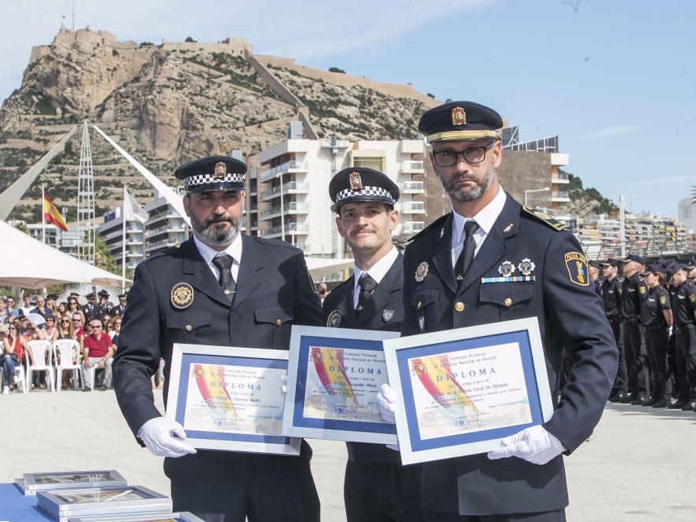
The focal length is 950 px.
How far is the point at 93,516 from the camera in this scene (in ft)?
9.81

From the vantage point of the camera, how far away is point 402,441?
10.4 feet

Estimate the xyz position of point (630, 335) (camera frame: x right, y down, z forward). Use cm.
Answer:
(493, 130, 1659)

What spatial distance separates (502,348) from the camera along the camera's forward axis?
3.15 metres

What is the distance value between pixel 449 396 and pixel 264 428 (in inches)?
40.7

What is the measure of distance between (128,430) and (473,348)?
1059 centimetres

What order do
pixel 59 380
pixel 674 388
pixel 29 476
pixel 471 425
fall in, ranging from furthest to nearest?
pixel 59 380
pixel 674 388
pixel 29 476
pixel 471 425

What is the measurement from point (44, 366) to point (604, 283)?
12.3m

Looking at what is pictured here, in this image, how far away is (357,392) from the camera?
381cm

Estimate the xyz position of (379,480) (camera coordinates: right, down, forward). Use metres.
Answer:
(0.14, 0.98, 4.24)

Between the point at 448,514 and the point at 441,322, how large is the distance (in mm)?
667

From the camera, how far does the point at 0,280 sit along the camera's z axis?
64.4ft

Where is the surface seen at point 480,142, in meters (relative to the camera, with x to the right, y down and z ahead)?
(0.47, -0.42, 3.39)

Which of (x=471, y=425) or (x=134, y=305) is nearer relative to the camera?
(x=471, y=425)

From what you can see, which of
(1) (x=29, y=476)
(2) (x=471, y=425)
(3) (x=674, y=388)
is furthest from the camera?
(3) (x=674, y=388)

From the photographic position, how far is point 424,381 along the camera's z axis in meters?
3.21

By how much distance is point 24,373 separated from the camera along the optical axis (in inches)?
851

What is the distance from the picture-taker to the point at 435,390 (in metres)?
3.19

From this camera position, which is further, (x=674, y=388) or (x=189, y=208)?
(x=674, y=388)

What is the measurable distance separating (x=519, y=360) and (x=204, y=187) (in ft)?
5.71

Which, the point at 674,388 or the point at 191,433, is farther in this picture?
the point at 674,388

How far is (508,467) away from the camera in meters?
3.18

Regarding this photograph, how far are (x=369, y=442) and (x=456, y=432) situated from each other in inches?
27.3
